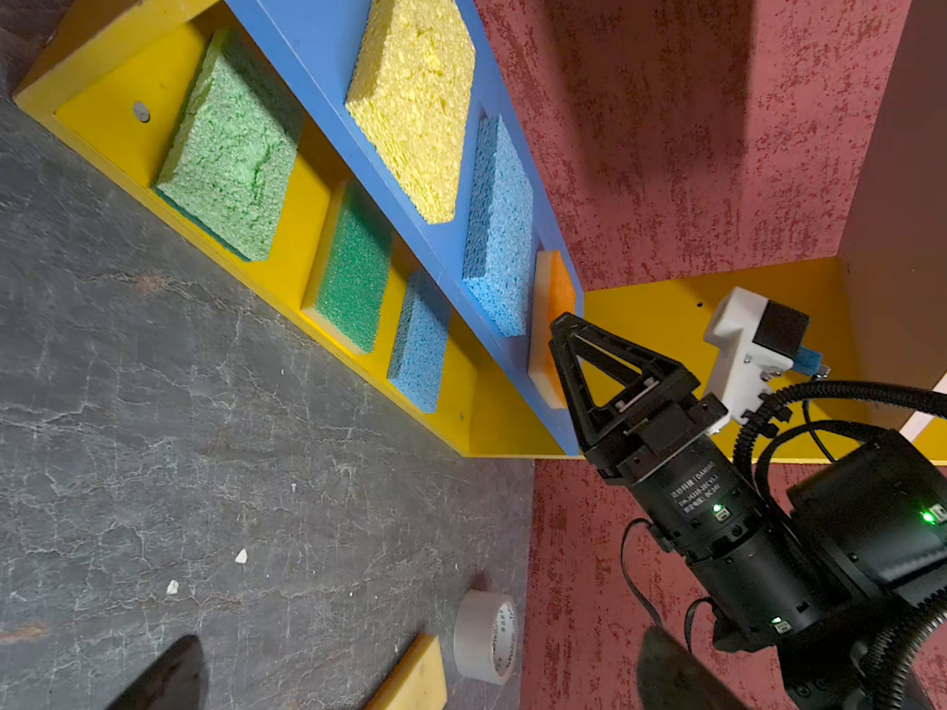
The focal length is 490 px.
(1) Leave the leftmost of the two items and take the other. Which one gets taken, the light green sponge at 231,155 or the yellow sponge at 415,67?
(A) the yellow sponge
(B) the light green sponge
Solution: (A)
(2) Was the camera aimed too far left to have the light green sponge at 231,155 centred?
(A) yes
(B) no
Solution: (B)
